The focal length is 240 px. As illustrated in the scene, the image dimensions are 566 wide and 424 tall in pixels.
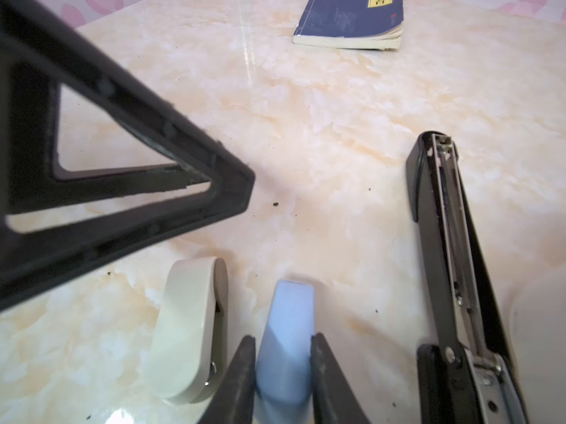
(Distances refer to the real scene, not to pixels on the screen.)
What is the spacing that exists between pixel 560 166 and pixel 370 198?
0.161 m

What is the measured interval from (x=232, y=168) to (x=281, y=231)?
9.7cm

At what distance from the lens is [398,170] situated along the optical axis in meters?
0.195

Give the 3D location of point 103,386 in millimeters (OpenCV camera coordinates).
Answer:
(-96, 87, 125)

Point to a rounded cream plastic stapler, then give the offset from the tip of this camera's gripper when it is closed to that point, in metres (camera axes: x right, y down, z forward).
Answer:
[190, 322], offset (-0.040, -0.004, 0.013)

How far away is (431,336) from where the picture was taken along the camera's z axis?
0.438 feet

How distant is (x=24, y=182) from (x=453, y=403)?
19.0cm

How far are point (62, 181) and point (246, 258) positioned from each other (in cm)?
10.0

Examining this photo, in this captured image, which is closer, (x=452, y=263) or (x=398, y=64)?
(x=452, y=263)

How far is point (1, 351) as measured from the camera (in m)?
0.134

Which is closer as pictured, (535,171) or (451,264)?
(451,264)

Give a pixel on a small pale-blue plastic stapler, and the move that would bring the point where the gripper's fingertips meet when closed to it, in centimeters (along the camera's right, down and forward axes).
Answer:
(288,322), offset (0.4, -0.6, 0.8)

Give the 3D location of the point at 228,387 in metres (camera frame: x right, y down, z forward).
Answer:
(-0.016, 0.047, 0.067)

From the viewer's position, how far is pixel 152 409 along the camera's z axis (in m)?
0.120

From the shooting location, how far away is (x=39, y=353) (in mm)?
134

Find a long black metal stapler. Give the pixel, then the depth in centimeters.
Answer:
(448,227), 13.7 centimeters

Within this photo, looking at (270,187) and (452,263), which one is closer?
(452,263)

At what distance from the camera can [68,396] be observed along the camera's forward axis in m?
0.123

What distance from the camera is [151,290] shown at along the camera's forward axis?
0.494 feet

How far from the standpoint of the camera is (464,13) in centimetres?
33.6

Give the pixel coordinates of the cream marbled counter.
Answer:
(348, 121)
